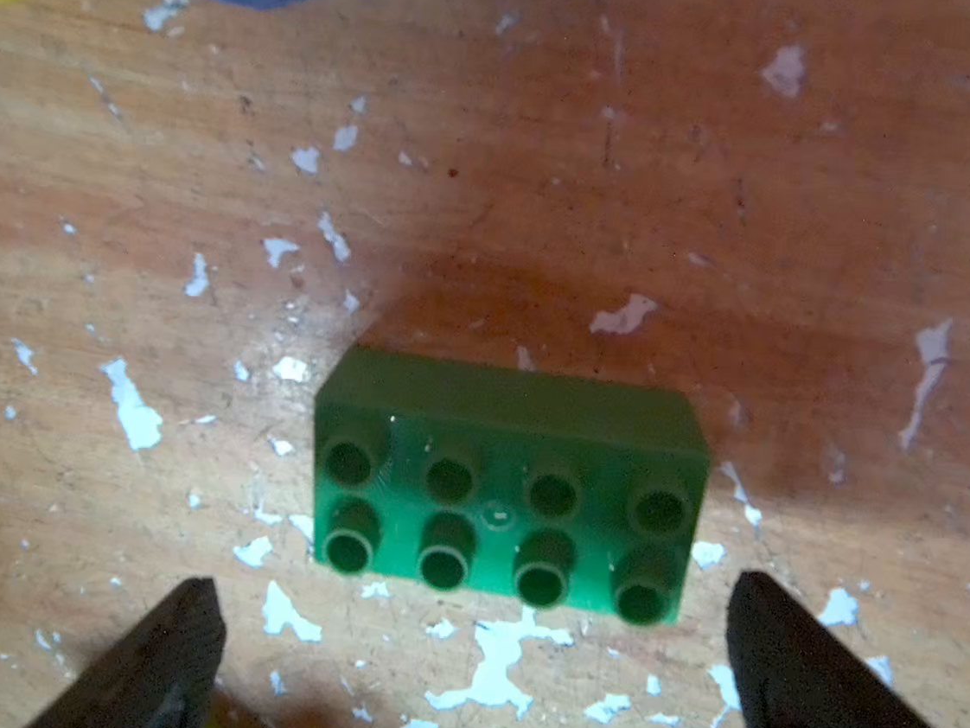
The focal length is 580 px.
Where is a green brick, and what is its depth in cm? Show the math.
Position in the image: (504, 481)
Edges: (316, 459), (697, 513)
Size in pixels = √((697 − 316)² + (513 − 459)²) = 385 px
Real size ≈ 5.9 cm
Distance from the camera = focal length × real size ÷ size in pixels = 580 × 5.9 ÷ 385 = 8.9 cm
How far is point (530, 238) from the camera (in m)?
0.104
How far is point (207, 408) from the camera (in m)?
0.122
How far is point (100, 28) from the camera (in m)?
0.104
